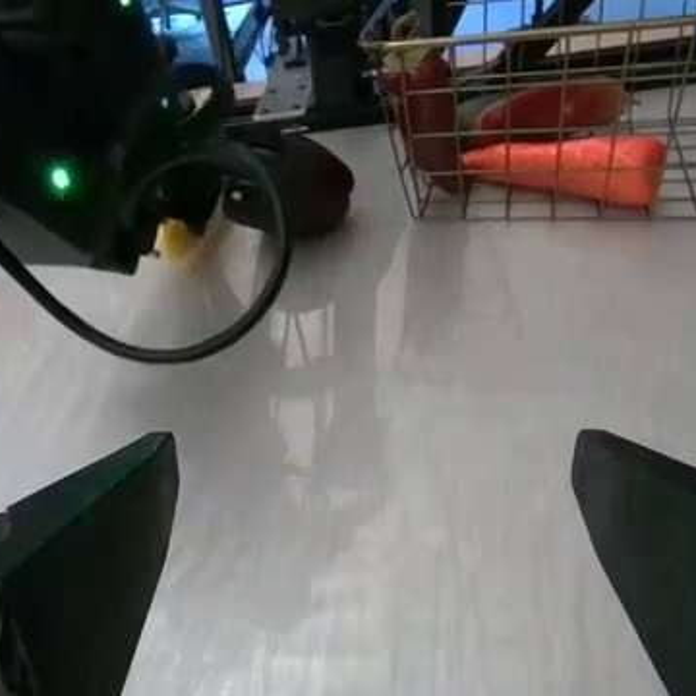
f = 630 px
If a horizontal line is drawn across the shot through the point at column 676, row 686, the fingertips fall above it.
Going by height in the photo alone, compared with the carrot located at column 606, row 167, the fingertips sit lower.
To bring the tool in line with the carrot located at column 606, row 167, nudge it right.
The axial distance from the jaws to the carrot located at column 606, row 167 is 0.296 m.
